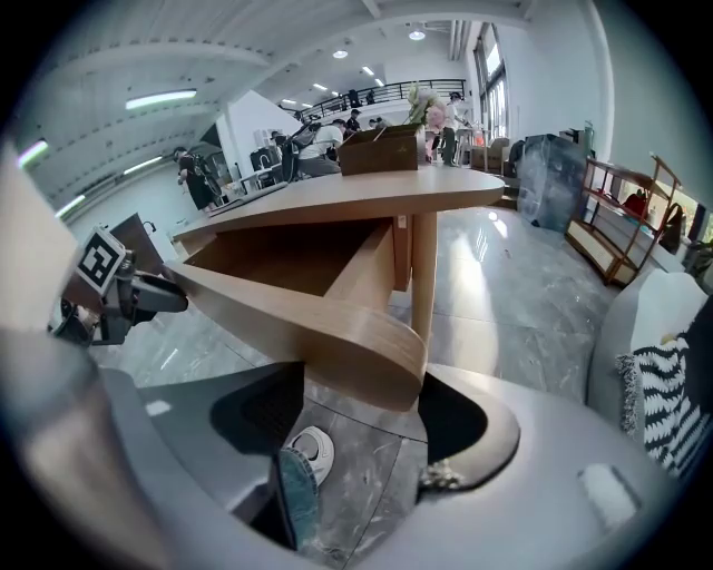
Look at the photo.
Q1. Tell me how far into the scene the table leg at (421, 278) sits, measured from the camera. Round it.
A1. The camera sees the table leg at (421, 278) at a depth of 21 centimetres.

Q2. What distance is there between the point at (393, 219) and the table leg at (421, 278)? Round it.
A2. The distance separating the point at (393, 219) and the table leg at (421, 278) is roughly 9 centimetres.

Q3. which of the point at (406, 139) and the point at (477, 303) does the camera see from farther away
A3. Between the point at (406, 139) and the point at (477, 303), the one lying at greater depth is the point at (477, 303).

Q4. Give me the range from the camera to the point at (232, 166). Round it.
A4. The estimated depth of the point at (232, 166) from the camera is 311 centimetres.

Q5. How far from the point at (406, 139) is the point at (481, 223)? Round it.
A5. Measured in 3D, the distance from the point at (481, 223) to the point at (406, 139) is 123 centimetres.

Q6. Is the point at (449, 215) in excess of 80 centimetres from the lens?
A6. yes

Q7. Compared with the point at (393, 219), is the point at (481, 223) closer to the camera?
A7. no

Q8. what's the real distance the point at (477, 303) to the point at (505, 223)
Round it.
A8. The estimated distance from the point at (505, 223) to the point at (477, 303) is 110 centimetres.

